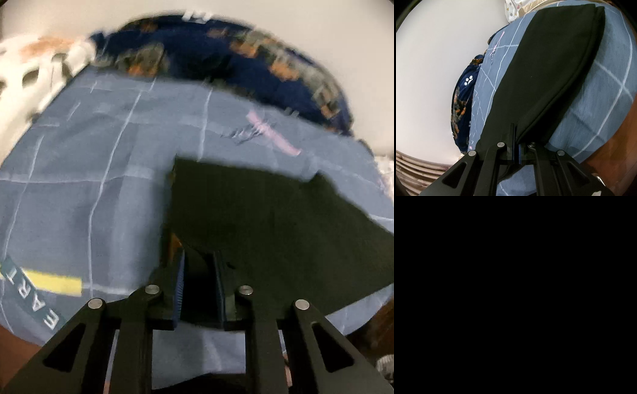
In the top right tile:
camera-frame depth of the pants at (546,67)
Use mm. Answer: 98 mm
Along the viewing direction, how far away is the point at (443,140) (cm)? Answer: 74.5 cm
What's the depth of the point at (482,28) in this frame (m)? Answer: 0.473 m
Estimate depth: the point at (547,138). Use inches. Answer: 3.6 in
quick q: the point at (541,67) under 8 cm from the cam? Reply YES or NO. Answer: NO
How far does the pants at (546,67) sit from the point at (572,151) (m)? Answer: 0.093 m
